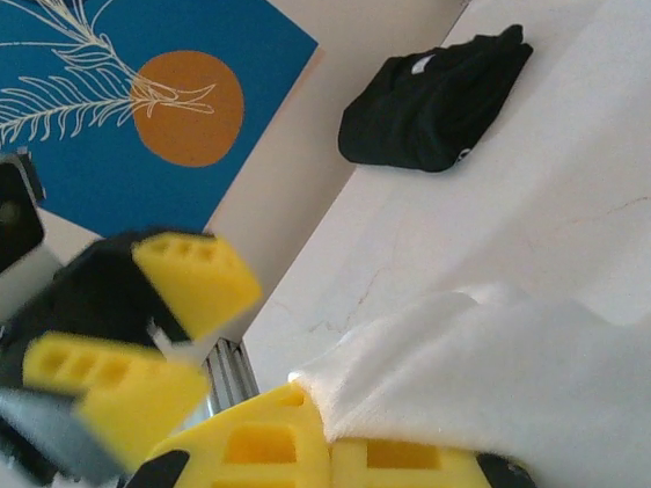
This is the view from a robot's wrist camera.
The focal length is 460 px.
Q1. what is distance of point column 460, row 461 to the camera
Use inches. Number only.
A1. 2.4

Q2. In this picture, how far from the camera is point column 99, row 177 in inches? Number only.
A2. 24.8

Q3. Point column 564, row 268 is how far from the camera in inches? Number only.
A3. 13.6

Q4. Camera distance of point column 322, row 2 in inches? Number only.
A4. 25.8

Q5. Does point column 11, row 271 appear closer to the camera than point column 196, row 24 in this picture? (Y/N)
A5. Y

